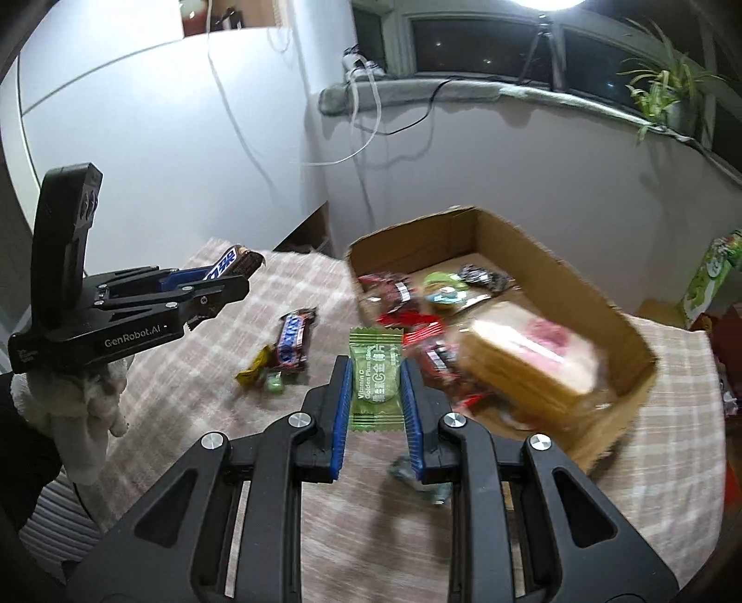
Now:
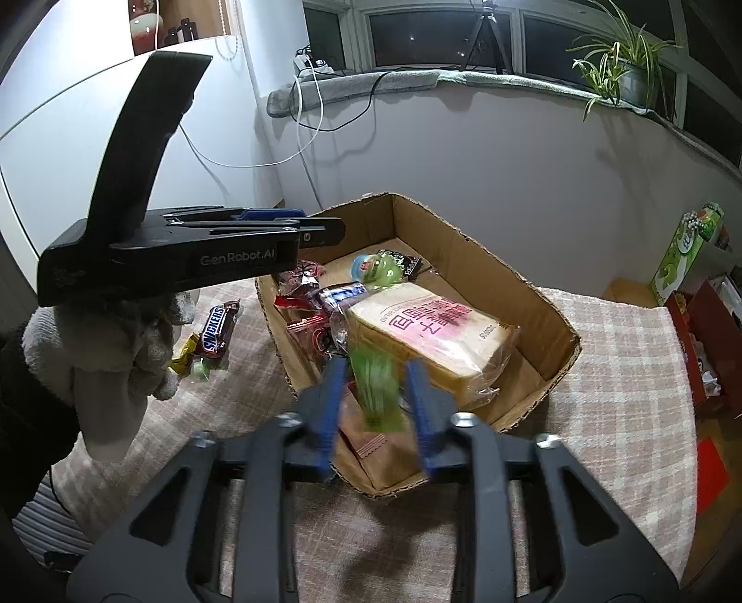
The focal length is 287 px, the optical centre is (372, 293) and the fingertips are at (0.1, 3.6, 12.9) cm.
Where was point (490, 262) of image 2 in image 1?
[582, 286]
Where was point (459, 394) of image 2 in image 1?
[572, 410]
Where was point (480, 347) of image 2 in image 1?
[587, 366]
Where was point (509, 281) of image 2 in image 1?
[598, 305]
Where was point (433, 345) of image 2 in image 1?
[553, 366]
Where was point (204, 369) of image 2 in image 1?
[280, 385]
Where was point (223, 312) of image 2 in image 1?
[300, 321]
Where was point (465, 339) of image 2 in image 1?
[576, 360]
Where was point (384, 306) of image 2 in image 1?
[502, 327]
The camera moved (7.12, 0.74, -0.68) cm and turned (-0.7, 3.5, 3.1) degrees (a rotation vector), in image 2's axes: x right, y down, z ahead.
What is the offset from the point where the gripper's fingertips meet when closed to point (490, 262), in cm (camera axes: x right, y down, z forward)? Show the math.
Match in image 1: (582, 286)
Lens distortion: too large to triangulate
Estimated depth ≈ 21.4 cm
Right of the camera ≈ 9.4 cm
Down from the camera ≈ -2.4 cm
From the fingertips = (right, down, depth) - fingertips = (9.4, -2.4, 21.4) - (0.1, 3.6, 12.9) = (9.3, -6.0, 8.5) cm
Between the fingers? no
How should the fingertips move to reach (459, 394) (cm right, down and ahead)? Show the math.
Match in image 1: (572, 410)
Lens distortion: too large to triangulate
Estimated depth ≈ 14.9 cm
Right of the camera ≈ 4.9 cm
Down from the camera ≈ 5.7 cm
From the fingertips = (right, down, depth) - fingertips = (4.9, 5.7, 14.9) - (0.1, 3.6, 12.9) = (4.8, 2.1, 2.0) cm
Between the fingers? no
